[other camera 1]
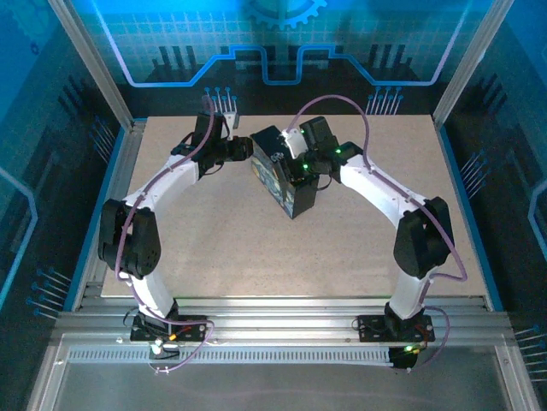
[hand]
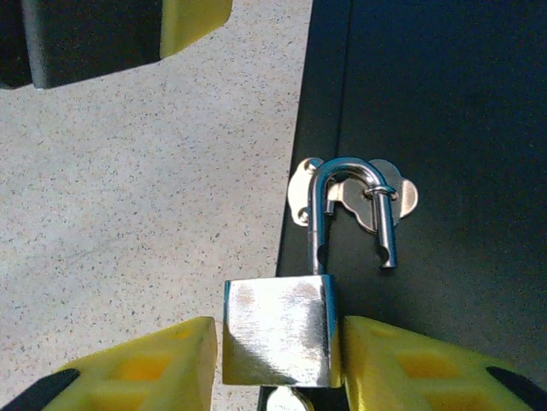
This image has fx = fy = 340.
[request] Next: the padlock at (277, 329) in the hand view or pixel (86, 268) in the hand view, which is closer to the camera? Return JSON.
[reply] {"value": "padlock at (277, 329) in the hand view"}
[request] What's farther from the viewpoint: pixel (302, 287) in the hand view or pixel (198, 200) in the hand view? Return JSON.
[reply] {"value": "pixel (198, 200) in the hand view"}
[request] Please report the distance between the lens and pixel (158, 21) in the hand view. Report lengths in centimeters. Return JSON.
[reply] {"value_cm": 9.4}
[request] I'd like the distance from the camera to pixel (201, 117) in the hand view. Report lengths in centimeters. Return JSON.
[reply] {"value_cm": 35.3}
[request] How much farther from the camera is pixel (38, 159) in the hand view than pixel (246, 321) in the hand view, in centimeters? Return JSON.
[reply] {"value_cm": 30.6}
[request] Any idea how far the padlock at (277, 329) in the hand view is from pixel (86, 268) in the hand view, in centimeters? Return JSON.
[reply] {"value_cm": 31.3}
